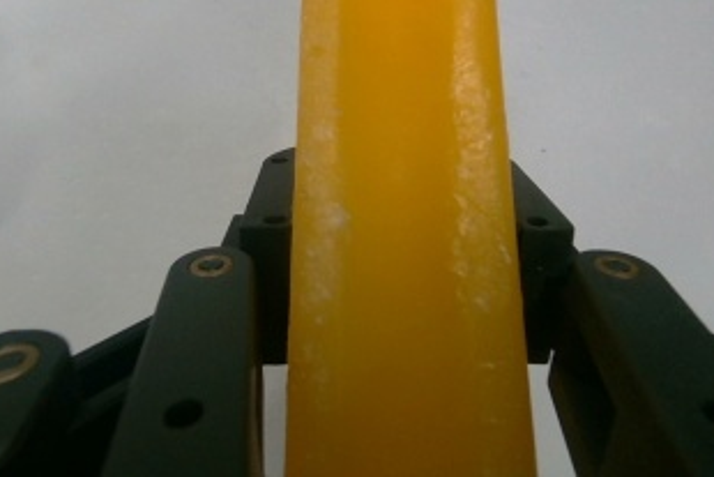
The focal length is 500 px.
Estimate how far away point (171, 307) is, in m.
0.067
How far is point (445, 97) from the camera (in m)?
0.078
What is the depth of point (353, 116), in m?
0.078
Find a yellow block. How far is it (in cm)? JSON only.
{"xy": [408, 385], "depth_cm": 6.7}
